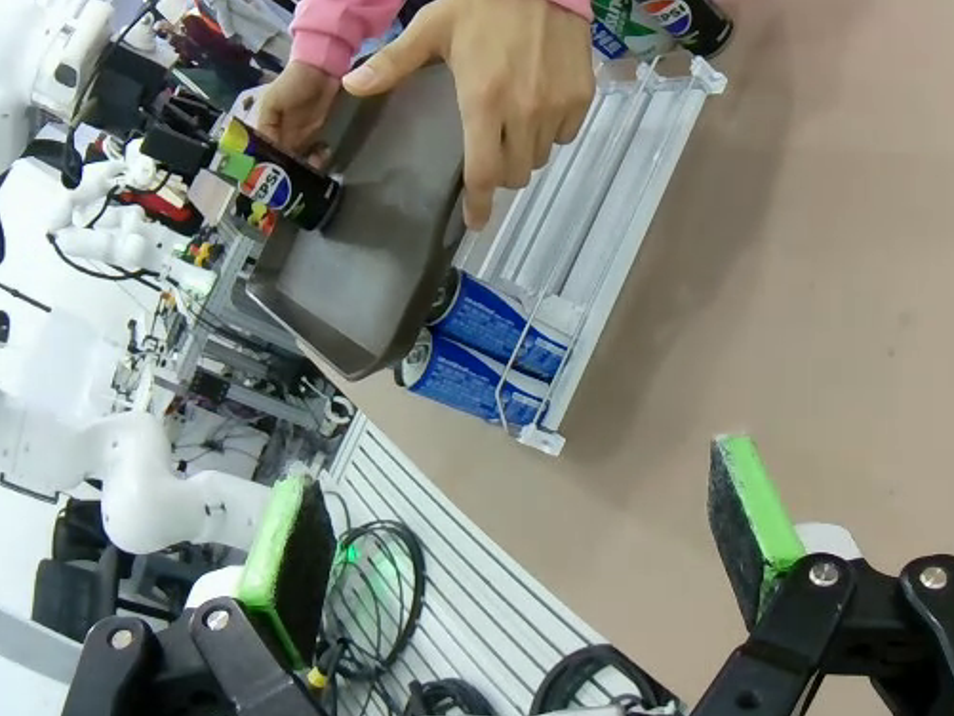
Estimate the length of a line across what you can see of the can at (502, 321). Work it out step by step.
Actual size ≈ 4.9 cm
Edge pixels: (486, 354), (513, 300)
Apparent size = √((513 − 486)² + (354 − 300)²) = 60 px
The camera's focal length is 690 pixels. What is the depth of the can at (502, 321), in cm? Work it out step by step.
Depth = focal length × actual size / apparent size = 690 × 4.9 / 60 = 56.4 cm
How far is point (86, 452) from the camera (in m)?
0.783
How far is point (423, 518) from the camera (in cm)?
91.4
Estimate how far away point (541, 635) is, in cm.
69.2
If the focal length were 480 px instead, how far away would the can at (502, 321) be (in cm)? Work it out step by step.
Depth = focal length × actual size / apparent size = 480 × 4.9 / 60 = 39.2 cm
